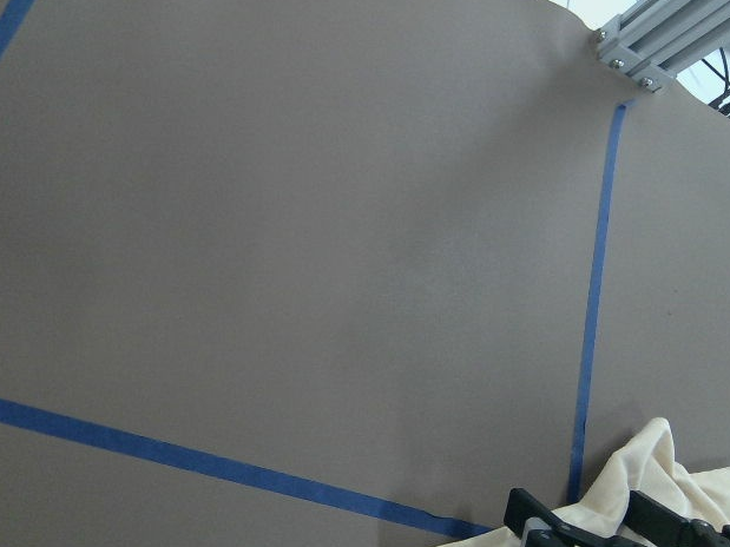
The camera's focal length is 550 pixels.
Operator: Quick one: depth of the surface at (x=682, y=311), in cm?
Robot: 42.4
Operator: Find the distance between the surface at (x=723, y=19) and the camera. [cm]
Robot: 39.6
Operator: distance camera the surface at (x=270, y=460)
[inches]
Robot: 11.2
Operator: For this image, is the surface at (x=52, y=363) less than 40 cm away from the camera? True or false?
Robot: true
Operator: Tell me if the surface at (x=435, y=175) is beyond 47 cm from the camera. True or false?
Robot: false
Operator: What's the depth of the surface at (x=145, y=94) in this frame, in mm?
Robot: 307
